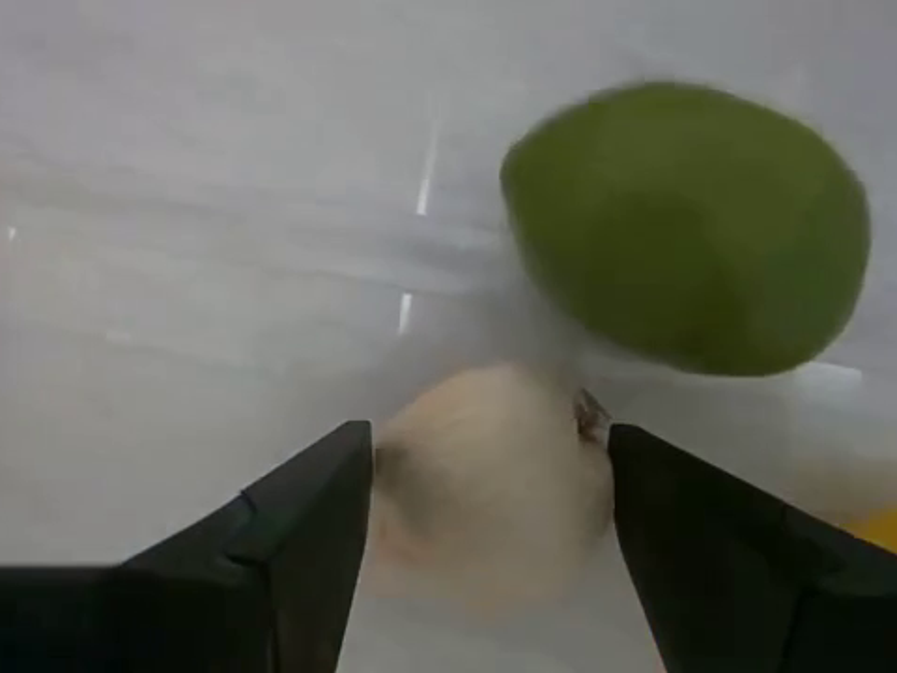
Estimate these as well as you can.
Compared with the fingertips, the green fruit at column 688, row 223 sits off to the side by 27 mm right.
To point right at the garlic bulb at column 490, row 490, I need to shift 1 mm left and 7 mm down.
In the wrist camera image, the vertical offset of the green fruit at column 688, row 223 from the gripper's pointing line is 40 mm up.
